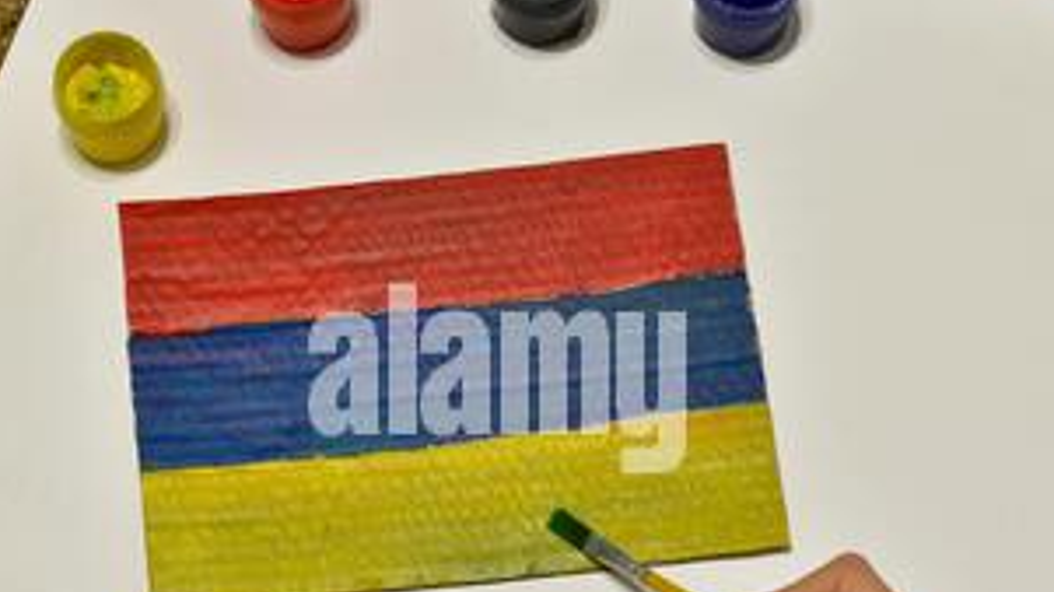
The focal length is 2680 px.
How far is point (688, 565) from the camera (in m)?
0.83
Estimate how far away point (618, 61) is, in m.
0.89
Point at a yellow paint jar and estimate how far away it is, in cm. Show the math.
Pixel: (110, 99)
Opposite edges: (92, 36), (127, 162)
Size in the image = √((127 − 92)² + (162 − 36)²) = 131 px
Physical size ≈ 4.3 cm
Distance from the camera = focal length × physical size ÷ size in the image = 2680 × 4.3 ÷ 131 = 88.0 cm
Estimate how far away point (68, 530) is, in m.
0.84
